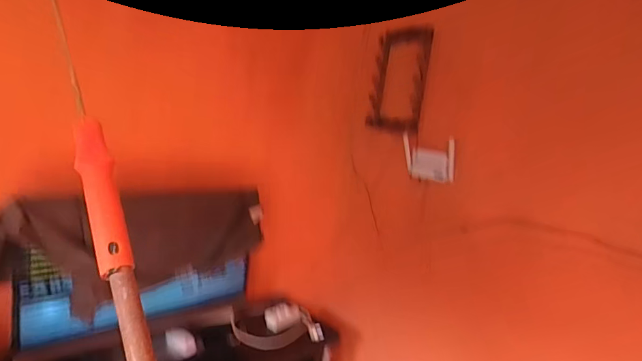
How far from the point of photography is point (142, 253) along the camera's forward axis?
1226mm

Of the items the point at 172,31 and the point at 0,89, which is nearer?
the point at 0,89

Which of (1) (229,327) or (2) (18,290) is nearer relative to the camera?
(2) (18,290)

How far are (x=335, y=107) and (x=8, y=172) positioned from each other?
1.259 metres

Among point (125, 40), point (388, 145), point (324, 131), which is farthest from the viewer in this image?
point (324, 131)

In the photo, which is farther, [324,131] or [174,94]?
[324,131]

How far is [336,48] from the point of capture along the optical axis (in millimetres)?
1817

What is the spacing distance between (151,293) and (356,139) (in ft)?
3.483

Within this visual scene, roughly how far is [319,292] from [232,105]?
1062 millimetres

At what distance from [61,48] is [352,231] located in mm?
1360

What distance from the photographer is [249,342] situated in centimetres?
147.0

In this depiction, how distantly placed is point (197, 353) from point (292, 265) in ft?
2.886

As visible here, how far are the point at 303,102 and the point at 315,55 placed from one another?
22.5 cm

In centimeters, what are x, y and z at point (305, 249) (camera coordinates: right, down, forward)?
(-8.1, 36.7, 211.2)

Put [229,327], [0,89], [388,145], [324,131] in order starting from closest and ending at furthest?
[0,89], [229,327], [388,145], [324,131]

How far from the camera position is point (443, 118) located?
1534 mm

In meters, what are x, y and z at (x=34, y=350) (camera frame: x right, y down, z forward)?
(-0.768, 0.455, 1.067)

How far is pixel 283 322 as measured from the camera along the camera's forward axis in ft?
5.142

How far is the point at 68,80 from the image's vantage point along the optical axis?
51.00 inches

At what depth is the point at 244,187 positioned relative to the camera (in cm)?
142.8

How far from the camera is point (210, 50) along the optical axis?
1.547m

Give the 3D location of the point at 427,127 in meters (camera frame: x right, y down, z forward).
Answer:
(0.437, -0.219, 1.632)

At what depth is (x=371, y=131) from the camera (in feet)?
5.861
